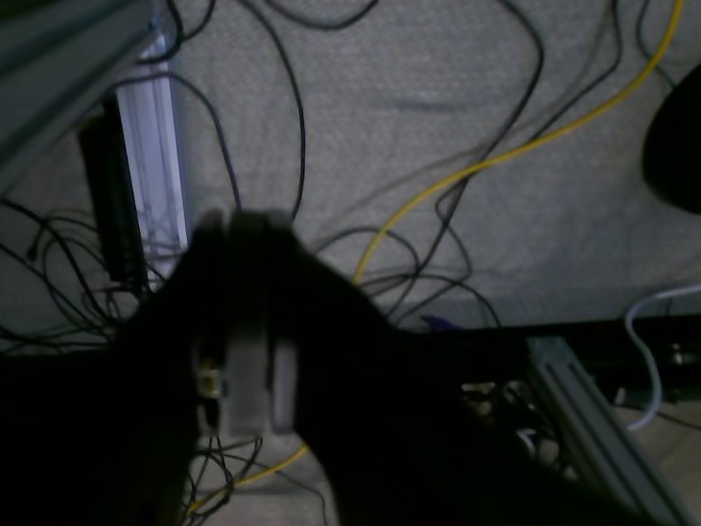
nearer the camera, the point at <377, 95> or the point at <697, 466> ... point at <377, 95>
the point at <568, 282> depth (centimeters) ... 79.2
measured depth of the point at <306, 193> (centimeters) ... 65.0
